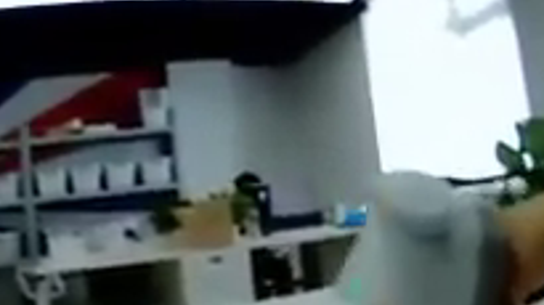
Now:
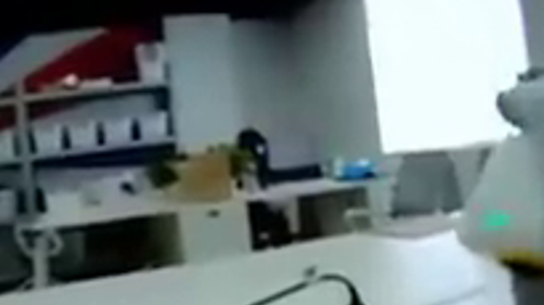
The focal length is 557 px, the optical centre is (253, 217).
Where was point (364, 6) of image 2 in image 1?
[366, 52]
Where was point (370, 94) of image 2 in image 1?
[371, 140]
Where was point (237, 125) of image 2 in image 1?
[237, 170]
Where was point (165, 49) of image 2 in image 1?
[169, 94]
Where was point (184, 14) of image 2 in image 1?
[187, 60]
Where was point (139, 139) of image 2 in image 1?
[142, 184]
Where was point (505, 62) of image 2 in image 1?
[505, 108]
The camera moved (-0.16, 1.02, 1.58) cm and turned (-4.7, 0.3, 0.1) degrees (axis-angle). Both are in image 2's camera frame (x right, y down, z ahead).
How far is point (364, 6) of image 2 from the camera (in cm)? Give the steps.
Match in image 1: (366, 52)
Lens distortion: too large to triangulate
Depth ~ 439.0 cm
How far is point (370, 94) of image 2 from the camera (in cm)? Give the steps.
Match in image 1: (371, 140)
Lens distortion: small
Without the rotation = (371, 140) rotated by (4.7, -0.3, -0.1) degrees = (370, 93)
Disparity in y = 93 - 94 = -1 px, too small to triangulate
Depth ~ 455.3 cm
